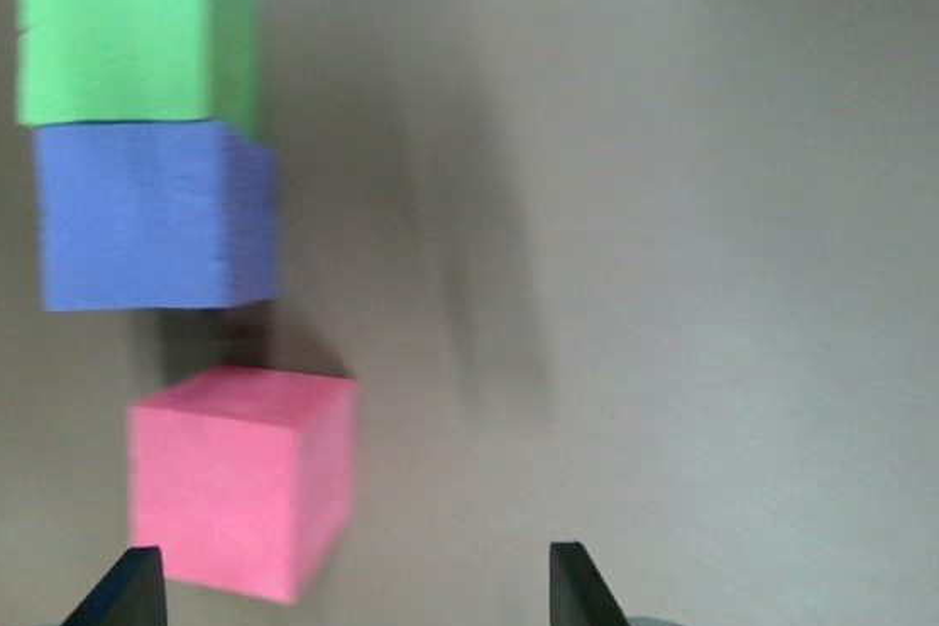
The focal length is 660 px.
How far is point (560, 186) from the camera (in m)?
0.234
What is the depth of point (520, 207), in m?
0.238
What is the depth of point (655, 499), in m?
0.236
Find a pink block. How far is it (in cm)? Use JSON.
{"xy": [242, 481], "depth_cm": 20.2}
